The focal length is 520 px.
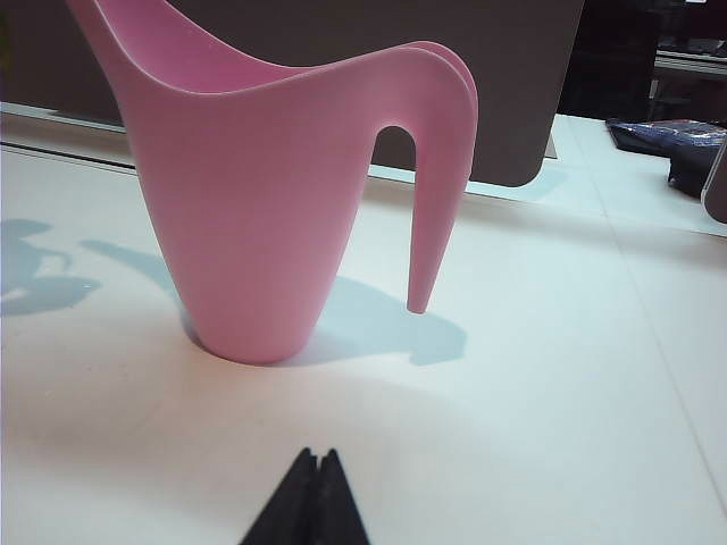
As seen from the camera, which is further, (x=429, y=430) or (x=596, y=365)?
(x=596, y=365)

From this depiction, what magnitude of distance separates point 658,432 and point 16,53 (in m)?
0.952

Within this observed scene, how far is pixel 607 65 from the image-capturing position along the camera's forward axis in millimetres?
2510

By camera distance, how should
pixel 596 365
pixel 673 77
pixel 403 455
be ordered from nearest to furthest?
pixel 403 455 < pixel 596 365 < pixel 673 77

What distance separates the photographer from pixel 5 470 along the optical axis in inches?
10.54

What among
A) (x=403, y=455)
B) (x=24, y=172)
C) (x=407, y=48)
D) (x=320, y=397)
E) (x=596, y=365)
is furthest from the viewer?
(x=24, y=172)

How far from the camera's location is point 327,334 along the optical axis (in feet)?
1.311

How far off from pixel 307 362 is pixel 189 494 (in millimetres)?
122

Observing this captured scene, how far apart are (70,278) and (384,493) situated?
1.048 feet

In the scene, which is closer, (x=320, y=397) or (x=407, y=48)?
(x=407, y=48)

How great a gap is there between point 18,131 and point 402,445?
770 millimetres

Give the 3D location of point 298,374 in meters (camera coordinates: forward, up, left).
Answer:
(0.356, -0.071, 0.050)

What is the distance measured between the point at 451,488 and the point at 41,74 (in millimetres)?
850

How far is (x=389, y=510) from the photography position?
27.0cm

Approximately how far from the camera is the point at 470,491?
0.939 feet

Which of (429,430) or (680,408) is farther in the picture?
(680,408)

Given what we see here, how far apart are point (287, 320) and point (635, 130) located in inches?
41.00

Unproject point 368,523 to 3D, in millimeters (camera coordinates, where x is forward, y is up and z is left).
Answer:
(263, -128, 1)

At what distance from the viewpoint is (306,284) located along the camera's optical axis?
33.0 centimetres

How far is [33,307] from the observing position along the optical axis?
39.4cm

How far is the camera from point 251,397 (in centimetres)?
33.2

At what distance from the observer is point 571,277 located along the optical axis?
0.525 m

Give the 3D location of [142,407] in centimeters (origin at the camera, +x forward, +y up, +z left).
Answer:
(31.6, -8.3, 13.8)
